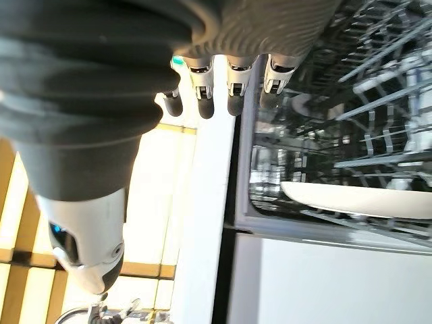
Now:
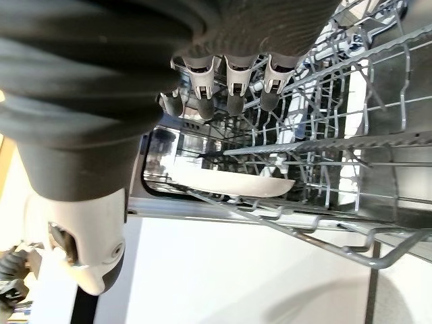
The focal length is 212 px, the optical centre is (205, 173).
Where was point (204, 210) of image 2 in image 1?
[318, 232]
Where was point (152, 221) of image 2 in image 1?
[273, 244]
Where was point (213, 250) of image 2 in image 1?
[340, 279]
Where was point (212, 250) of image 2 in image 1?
[338, 279]
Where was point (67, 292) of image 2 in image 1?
[203, 312]
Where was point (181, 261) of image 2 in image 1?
[305, 290]
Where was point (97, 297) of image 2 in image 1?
[226, 319]
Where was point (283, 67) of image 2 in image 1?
on the gripper
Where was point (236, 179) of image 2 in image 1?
[391, 198]
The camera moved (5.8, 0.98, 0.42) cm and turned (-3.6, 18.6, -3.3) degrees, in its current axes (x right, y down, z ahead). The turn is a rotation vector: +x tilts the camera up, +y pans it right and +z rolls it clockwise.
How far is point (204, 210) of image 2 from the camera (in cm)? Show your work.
Same point in image 1: (318, 232)
Lens distortion: small
Corrected for the turn = (318, 232) rotated by (3.6, -18.6, 3.3) degrees = (237, 216)
Parallax in x = 237 − 204 = 33 px
Pixels from centre = 237 − 205 = 32 px
Depth = (focal length × move right − pixels from centre × move ahead) ÷ parallax = (212 × 5.8 − 32 × 0.42) ÷ 33 = (1229.6 − 13.44) ÷ 33 = 1216.16 ÷ 33 = 36.9 cm
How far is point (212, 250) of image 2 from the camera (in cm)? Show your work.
Same point in image 1: (338, 279)
Lens distortion: small
Corrected for the turn = (338, 279) rotated by (3.6, -18.6, 3.3) degrees = (249, 255)
Parallax in x = 249 − 212 = 37 px
Pixels from centre = 249 − 205 = 44 px
Depth = (focal length × move right − pixels from centre × move ahead) ÷ parallax = (212 × 5.8 − 44 × 0.42) ÷ 37 = (1229.6 − 18.48) ÷ 37 = 1211.12 ÷ 37 = 32.7 cm
